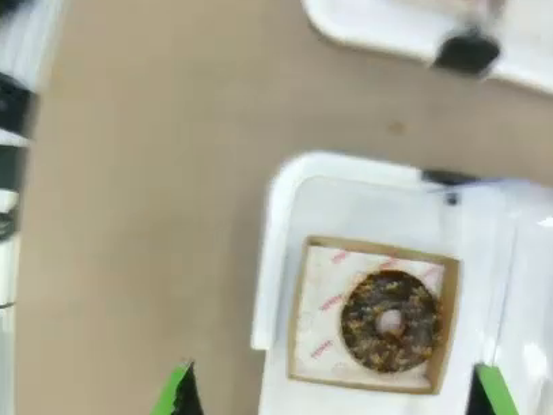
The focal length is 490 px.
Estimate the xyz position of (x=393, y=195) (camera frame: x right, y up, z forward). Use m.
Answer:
(0.104, 0.012, 0.433)

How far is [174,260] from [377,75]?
0.846ft

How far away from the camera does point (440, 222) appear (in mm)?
438

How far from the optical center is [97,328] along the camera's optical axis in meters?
0.451

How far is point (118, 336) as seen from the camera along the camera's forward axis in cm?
45.1

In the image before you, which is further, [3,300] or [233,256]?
[3,300]

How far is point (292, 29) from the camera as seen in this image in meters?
0.452

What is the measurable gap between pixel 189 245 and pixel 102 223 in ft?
0.292

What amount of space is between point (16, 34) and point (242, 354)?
1.766ft

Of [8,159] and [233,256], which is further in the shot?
[8,159]

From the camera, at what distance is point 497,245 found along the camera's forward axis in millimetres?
440

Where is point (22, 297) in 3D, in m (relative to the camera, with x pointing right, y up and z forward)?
(-0.263, -0.087, 0.454)

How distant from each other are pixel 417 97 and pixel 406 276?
17.2cm

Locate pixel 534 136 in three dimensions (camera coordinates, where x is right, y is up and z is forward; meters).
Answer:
(0.260, 0.076, 0.448)

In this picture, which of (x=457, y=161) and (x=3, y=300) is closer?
(x=457, y=161)

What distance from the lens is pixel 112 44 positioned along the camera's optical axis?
0.456 m

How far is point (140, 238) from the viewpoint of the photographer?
45.3 centimetres

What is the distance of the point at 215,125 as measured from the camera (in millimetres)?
453

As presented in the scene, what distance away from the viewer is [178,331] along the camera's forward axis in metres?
0.450

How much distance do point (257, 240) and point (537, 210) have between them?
0.275 meters

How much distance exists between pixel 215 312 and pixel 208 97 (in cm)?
20.0
